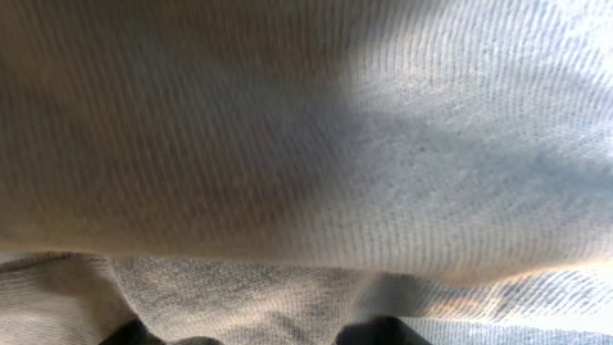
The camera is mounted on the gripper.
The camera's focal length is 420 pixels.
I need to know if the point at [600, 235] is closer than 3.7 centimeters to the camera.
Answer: no
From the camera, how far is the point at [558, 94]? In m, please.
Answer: 0.061 meters or so.
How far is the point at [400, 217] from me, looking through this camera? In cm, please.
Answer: The camera is 6.4 centimeters from the point at [400, 217].
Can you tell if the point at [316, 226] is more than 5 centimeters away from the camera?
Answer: yes
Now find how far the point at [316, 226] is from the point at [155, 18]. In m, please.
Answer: It's about 0.035 meters.
